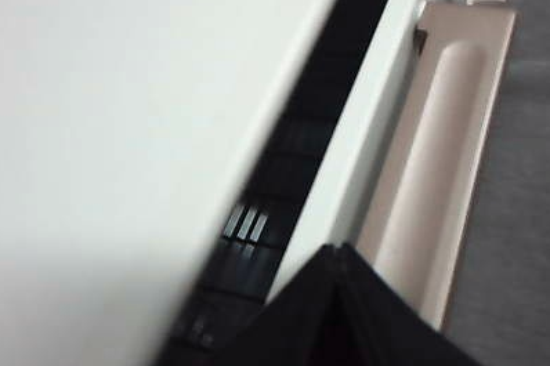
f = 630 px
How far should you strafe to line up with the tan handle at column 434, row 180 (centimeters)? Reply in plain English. For the fingers to line up with the tan handle at column 434, row 180, the hand should shift 2 centimeters to the right.
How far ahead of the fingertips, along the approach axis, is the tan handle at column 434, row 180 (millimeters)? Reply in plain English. Looking down the gripper's axis, the fingertips are behind the tan handle at column 434, row 180 by 34 millimeters.
